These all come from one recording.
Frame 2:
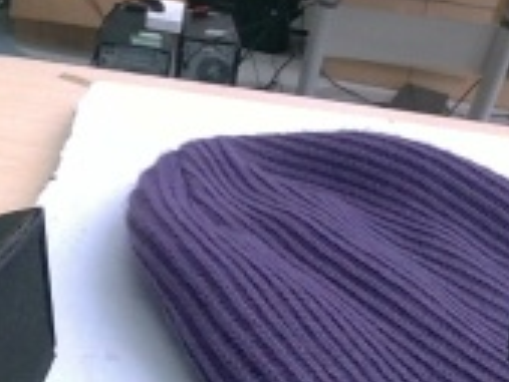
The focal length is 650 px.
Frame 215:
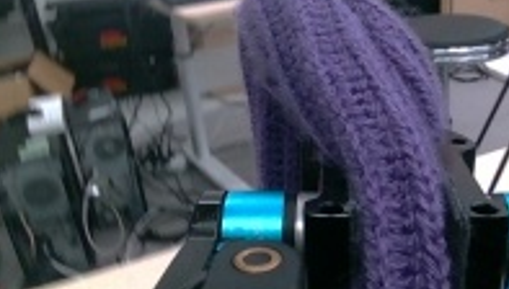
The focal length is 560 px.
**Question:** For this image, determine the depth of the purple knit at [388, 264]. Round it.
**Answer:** 8 cm

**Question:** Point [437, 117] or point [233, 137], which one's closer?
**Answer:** point [437, 117]

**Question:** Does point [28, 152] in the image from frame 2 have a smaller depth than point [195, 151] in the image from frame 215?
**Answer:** yep

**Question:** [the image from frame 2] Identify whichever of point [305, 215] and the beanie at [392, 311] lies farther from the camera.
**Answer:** point [305, 215]

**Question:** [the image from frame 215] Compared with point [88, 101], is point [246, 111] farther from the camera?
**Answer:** yep

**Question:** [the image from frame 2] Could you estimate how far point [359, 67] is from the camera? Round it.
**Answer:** 268 cm

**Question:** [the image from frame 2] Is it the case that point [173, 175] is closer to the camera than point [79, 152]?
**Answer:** yep

